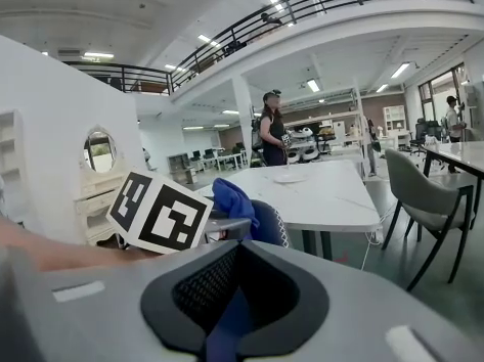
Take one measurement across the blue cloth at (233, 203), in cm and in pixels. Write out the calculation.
Actual size ≈ 11.6 cm
Edges: (213, 182), (257, 228)
Size in pixels = √((257 - 213)² + (228 - 182)²) = 64 px
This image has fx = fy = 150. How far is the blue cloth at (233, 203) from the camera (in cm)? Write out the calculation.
Depth = focal length × actual size / size in pixels = 150 × 11.6 / 64 = 27.2 cm
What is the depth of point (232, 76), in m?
2.947
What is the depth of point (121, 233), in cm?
11.2
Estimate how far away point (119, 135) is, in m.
1.881
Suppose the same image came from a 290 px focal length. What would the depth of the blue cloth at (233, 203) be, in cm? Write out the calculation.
Depth = focal length × actual size / size in pixels = 290 × 11.6 / 64 = 52.6 cm
